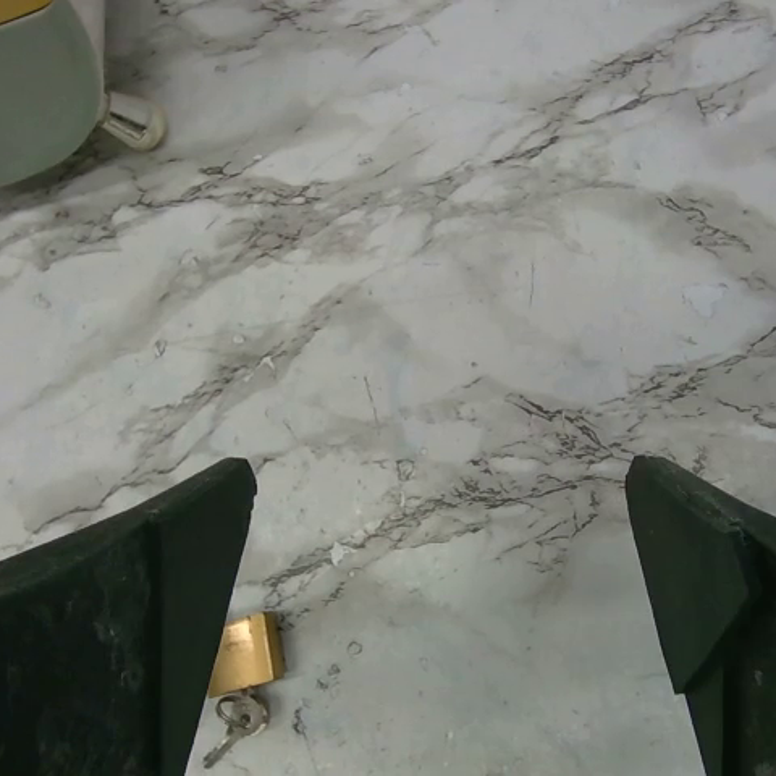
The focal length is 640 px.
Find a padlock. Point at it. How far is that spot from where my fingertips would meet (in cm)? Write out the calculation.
Where the fingertips would meet: pixel (439, 469), depth ~ 14.9 cm
Padlock: pixel (248, 662), depth ~ 24.4 cm
Forward = object depth - fingertip depth = 24.4 - 14.9 = 9.5 cm
Right of the fingertips ~ -7.8 cm
Down from the fingertips ~ 8.6 cm
Straight-line distance = sqrt(forward**2 + right**2 + down**2) = sqrt(9.5**2 + (-7.8)**2 + 8.6**2) = 15.0 cm
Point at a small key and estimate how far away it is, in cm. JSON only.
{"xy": [244, 712], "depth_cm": 24.4}
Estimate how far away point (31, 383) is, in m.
0.311
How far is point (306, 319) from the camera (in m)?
0.286
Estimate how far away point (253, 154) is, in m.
0.314
